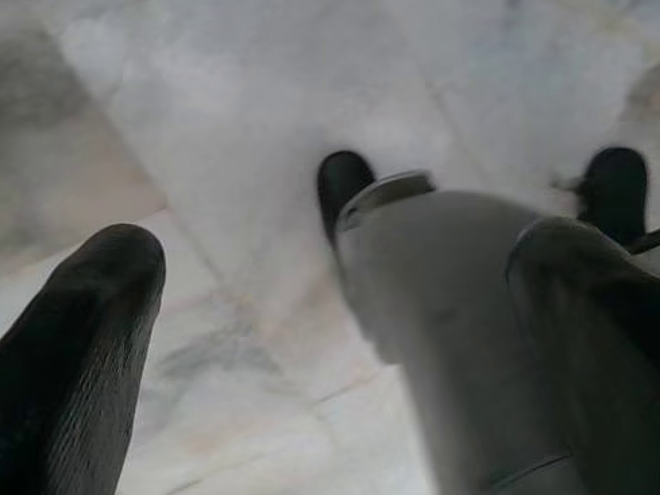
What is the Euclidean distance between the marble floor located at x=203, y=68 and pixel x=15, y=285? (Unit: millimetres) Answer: 328 mm
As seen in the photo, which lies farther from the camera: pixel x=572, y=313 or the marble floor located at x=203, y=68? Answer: The marble floor located at x=203, y=68
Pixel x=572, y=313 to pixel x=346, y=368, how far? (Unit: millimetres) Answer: 579 mm
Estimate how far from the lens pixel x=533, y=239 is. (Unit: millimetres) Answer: 98 mm
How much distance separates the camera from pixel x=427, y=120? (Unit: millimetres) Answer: 588 mm
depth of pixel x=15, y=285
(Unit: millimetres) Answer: 603 mm
